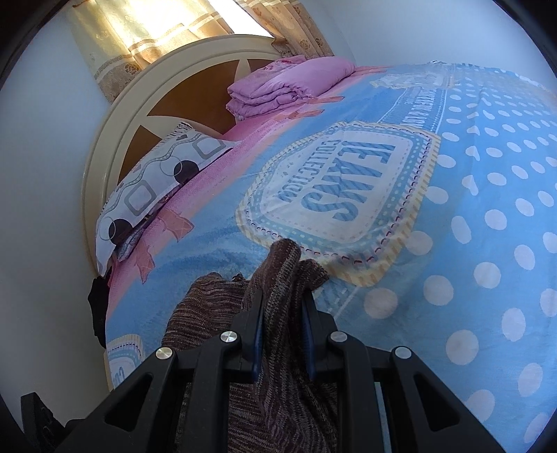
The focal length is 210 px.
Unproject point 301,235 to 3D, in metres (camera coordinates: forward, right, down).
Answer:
(0.254, 0.025, -0.005)

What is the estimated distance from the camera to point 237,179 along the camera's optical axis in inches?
17.40

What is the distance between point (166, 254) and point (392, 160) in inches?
16.68

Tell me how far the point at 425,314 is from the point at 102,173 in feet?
3.46

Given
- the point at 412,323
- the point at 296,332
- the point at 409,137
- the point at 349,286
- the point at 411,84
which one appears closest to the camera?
the point at 296,332

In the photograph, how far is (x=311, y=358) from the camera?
72 millimetres

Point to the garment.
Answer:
(282, 265)

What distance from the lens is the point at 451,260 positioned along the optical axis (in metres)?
0.15

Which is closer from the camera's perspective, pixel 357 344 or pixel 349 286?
pixel 357 344

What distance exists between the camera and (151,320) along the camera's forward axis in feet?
0.90

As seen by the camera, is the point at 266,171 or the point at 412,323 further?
the point at 266,171

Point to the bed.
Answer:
(470, 209)

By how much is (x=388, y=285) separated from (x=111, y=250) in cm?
64.9

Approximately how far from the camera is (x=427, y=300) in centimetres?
14.2

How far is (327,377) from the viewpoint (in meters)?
0.07

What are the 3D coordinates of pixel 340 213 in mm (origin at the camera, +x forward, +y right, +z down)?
(248, 72, -32)

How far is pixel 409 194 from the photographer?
0.21 m

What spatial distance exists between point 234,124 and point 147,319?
98.2cm

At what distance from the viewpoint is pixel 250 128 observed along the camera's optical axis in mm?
712
